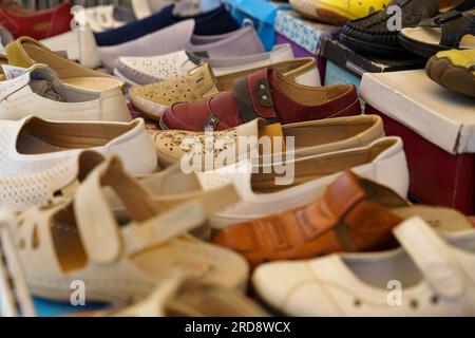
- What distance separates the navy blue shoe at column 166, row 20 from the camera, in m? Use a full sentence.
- From the look of it, the navy blue shoe at column 166, row 20 is 1.761 metres from the camera.
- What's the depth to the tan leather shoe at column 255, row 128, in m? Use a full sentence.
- From the lens, the tan leather shoe at column 255, row 128 is about 1.084 metres away.
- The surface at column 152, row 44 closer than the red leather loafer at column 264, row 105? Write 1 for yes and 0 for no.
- 0
